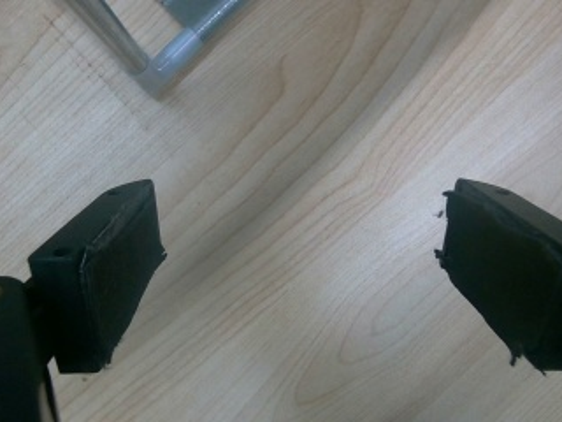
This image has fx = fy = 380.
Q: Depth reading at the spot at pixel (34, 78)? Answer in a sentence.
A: The spot at pixel (34, 78) sits about 18 cm away.
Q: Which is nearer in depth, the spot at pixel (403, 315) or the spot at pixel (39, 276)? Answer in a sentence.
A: The nearer one is the spot at pixel (39, 276).
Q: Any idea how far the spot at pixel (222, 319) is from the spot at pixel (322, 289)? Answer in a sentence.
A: I'd say 5 cm.
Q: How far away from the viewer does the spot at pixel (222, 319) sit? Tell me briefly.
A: Roughly 19 cm.
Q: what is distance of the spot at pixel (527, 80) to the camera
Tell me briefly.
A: Depth: 19 cm.
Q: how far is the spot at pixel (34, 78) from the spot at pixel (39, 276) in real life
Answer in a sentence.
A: That's roughly 15 cm.
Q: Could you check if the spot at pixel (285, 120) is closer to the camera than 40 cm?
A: Yep.
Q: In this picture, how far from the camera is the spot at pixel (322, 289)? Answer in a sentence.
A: The camera is 19 cm from the spot at pixel (322, 289).
